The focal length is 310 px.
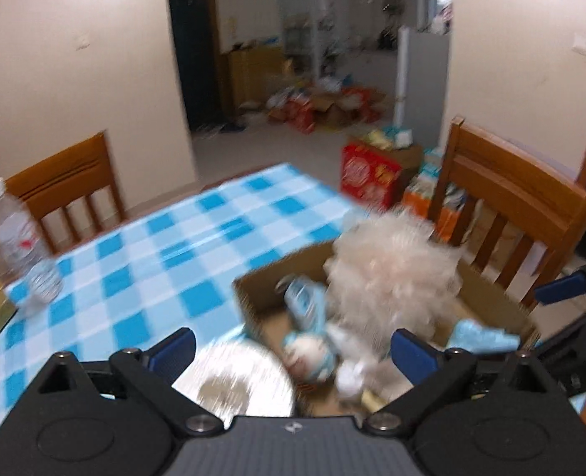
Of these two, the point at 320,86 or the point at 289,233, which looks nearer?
the point at 289,233

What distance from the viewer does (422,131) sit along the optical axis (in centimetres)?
194.7

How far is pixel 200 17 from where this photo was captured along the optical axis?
9.615ft

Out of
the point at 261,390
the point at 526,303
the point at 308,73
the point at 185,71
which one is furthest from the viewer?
the point at 308,73

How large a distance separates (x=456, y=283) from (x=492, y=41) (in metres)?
1.577

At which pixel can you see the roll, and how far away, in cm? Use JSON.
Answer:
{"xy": [234, 380], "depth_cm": 21.0}

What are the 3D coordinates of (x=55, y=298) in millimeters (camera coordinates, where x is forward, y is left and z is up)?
(406, 404, -95)

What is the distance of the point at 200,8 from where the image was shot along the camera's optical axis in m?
2.862

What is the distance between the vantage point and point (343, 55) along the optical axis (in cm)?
394.1

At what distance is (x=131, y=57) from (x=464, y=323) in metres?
2.037

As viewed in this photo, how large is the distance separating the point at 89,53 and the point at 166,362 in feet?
6.554

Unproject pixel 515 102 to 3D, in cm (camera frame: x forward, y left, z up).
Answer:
(116.2, -111.6, 71.2)

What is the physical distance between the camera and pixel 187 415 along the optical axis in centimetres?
5.9

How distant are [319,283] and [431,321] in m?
0.152

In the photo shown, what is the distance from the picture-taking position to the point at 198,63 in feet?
10.633

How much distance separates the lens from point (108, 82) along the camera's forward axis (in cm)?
145.8

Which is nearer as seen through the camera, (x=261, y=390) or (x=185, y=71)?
(x=261, y=390)

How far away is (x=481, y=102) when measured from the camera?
4.341ft
